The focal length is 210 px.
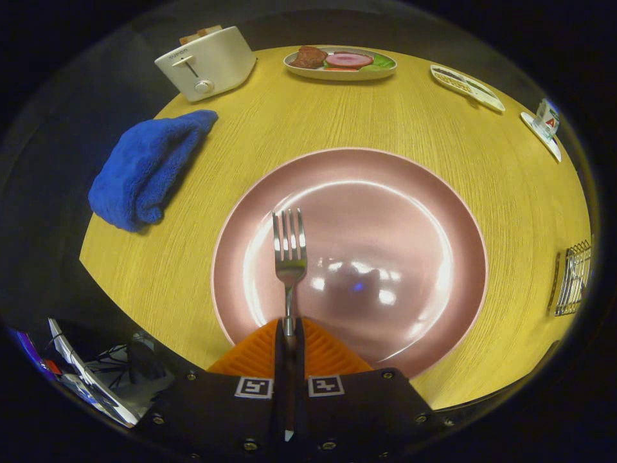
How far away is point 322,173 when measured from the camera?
163 millimetres

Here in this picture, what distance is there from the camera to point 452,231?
0.135 meters

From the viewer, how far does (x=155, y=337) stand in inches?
5.70

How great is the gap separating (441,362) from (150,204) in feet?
1.045

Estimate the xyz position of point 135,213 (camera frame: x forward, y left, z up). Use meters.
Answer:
(0.161, 0.174, 0.023)

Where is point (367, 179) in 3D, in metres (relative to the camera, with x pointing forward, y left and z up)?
(0.161, -0.048, 0.048)

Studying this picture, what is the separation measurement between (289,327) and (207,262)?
0.099m

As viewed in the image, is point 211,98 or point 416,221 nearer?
point 416,221

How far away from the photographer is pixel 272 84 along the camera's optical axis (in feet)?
0.842

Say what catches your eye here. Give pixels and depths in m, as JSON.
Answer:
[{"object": "round table", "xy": [402, 138], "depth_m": 0.188}]

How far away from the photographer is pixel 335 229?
15.7cm

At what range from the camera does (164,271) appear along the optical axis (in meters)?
0.172

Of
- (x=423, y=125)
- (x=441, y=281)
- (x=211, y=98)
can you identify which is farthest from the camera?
(x=211, y=98)

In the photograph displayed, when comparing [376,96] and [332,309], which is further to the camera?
[376,96]

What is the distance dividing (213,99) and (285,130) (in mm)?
197

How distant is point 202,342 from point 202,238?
110mm

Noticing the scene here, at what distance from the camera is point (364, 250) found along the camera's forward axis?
14.9 centimetres

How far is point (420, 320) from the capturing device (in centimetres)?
12.4
